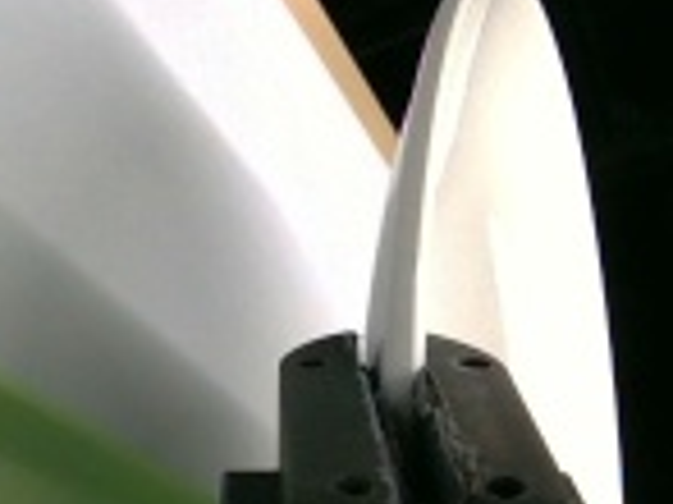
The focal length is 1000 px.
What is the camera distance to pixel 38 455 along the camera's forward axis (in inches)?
6.92

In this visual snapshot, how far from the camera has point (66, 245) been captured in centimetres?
22.2

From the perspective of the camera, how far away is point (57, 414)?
0.559 feet

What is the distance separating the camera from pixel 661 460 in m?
1.467

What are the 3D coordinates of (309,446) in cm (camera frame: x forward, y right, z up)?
(9.0, -0.3, -1.8)

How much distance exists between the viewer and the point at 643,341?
1.586 m

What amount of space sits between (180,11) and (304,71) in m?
0.099

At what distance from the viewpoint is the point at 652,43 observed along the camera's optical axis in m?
1.589

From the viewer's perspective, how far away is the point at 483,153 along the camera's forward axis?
0.738 ft

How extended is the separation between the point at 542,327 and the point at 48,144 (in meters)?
0.126

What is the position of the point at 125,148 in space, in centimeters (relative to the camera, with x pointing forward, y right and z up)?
(25.8, -5.4, 2.6)

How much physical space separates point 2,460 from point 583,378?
0.152 metres

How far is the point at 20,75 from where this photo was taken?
8.78 inches

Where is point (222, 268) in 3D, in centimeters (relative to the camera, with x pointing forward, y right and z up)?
(29.2, -3.4, -0.5)

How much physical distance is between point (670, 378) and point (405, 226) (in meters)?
1.496

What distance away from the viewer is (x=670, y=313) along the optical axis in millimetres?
1590
